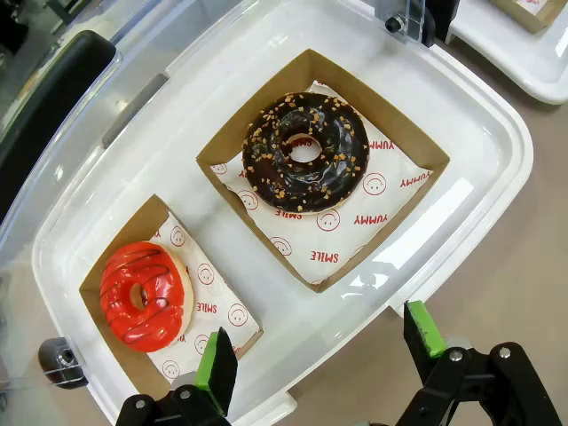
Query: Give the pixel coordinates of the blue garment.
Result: I can't find the blue garment in this picture.
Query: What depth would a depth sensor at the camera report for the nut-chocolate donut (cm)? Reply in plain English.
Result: Its depth is about 24.1 centimetres.
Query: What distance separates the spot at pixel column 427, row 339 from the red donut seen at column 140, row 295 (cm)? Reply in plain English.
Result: My estimate is 23.2 centimetres.
